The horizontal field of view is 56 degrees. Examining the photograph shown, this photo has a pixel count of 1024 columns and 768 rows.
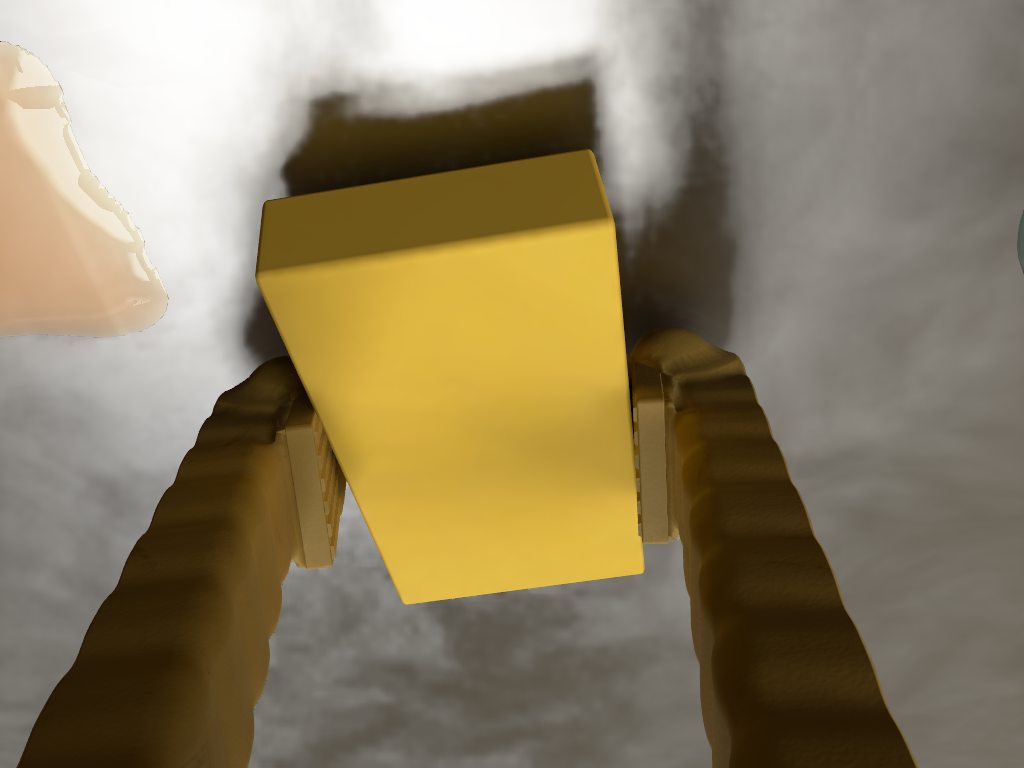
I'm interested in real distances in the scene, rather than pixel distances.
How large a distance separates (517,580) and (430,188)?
0.379 feet

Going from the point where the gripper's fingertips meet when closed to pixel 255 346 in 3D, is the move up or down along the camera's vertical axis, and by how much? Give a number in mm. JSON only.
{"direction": "up", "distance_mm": 20}

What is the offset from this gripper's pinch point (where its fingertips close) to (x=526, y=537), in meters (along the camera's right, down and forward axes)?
(0.010, 0.028, 0.009)

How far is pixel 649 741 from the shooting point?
1.331 ft

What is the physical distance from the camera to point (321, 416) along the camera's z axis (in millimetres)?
204

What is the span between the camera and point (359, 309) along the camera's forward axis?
7.20 inches

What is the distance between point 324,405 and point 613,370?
61mm

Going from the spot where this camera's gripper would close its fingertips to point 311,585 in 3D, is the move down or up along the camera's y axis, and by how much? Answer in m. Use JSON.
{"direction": "down", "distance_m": 0.053}

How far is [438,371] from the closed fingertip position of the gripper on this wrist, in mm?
40

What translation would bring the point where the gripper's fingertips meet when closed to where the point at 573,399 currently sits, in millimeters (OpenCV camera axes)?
(20, -8, -28)

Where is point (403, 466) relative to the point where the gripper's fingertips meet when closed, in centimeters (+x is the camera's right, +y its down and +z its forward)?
(-1.8, 0.8, -1.5)

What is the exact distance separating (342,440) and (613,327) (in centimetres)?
6.5

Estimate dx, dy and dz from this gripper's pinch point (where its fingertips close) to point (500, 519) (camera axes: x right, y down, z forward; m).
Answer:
(0.004, 0.022, 0.002)

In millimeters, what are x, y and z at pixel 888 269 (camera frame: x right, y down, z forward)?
(87, -26, 223)

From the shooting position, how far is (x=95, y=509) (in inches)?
10.77

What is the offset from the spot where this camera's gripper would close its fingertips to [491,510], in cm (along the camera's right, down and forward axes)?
(0.2, 2.0, -0.1)

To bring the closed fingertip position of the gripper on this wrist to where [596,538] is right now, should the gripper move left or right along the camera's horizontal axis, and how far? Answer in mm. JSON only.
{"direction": "right", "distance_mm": 28}

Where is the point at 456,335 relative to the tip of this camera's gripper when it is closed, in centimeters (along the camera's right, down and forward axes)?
(-0.4, -2.0, -4.4)

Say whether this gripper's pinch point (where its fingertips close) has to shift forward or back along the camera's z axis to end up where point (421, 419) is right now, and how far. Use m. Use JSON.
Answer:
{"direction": "back", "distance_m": 0.026}

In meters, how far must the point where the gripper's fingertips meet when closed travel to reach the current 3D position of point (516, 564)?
0.041
